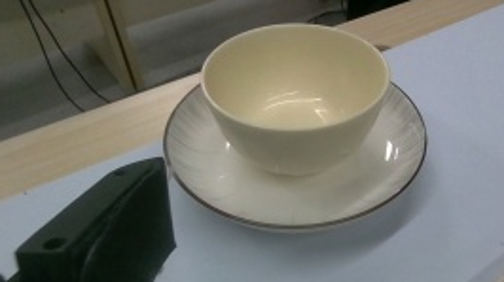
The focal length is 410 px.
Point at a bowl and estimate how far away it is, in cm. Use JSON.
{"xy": [294, 97], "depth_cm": 33.9}
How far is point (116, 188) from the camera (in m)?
0.077
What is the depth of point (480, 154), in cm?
31.2
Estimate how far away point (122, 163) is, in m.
0.304
